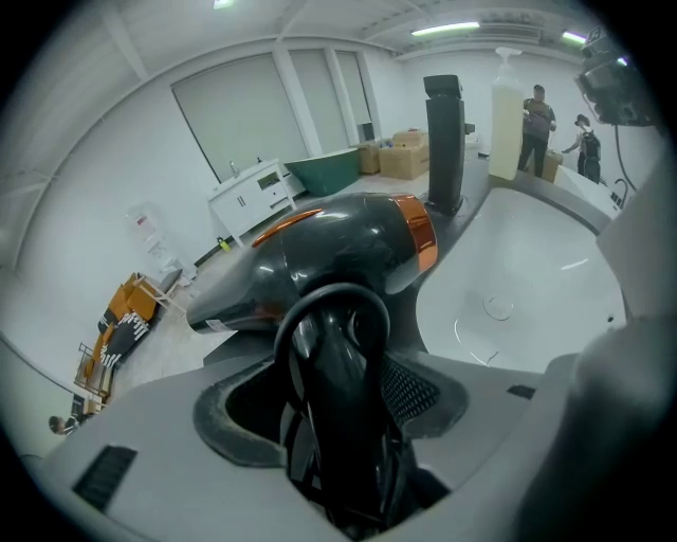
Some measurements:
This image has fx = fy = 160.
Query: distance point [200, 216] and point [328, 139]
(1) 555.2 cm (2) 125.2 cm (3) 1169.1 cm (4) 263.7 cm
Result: (4) 263.7 cm
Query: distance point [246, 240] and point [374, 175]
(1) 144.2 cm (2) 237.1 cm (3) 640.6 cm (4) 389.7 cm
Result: (2) 237.1 cm
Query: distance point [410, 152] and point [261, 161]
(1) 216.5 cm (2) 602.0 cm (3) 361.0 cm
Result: (1) 216.5 cm
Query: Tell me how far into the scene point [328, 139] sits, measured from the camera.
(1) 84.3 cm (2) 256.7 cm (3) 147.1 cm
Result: (2) 256.7 cm
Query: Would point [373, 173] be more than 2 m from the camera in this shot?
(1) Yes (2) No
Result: (1) Yes
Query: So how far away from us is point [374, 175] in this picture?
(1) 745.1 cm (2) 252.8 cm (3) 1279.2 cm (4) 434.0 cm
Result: (2) 252.8 cm
